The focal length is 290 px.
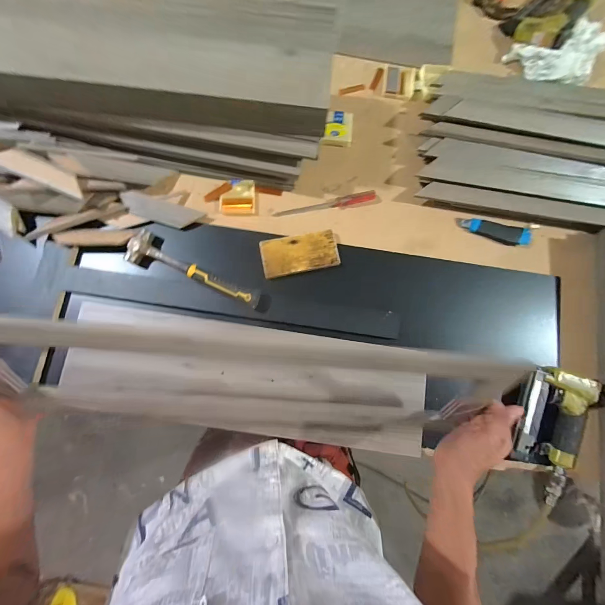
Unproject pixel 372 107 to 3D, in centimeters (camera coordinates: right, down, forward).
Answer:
(15.7, -43.7, 64.4)

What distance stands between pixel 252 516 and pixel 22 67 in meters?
0.740

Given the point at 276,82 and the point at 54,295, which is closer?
the point at 276,82

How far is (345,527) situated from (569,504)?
5.714 ft

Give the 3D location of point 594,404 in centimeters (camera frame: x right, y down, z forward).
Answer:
(55.9, 19.6, 55.1)

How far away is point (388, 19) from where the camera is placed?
2.452ft

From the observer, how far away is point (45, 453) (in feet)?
4.025

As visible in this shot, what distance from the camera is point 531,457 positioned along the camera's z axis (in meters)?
0.533

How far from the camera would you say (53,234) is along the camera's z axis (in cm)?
57.0

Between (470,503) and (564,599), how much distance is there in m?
1.834

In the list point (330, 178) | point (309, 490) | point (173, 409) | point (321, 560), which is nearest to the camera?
point (321, 560)

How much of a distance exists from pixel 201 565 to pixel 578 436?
0.686 metres

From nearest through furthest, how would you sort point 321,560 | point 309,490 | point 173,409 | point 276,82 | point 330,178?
point 321,560, point 309,490, point 276,82, point 173,409, point 330,178

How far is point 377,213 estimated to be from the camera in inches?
24.16

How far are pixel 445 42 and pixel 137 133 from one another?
2.539 ft

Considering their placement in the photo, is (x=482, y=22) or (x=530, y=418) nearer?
(x=530, y=418)

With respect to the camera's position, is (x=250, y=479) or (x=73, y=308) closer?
(x=250, y=479)

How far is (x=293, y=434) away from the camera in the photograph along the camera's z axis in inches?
20.20

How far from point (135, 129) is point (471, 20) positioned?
798 millimetres

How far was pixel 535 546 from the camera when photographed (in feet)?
4.730

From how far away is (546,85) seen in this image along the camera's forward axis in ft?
2.113

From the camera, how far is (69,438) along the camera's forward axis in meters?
1.279

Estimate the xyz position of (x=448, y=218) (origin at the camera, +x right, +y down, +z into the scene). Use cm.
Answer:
(31.4, -18.1, 61.9)
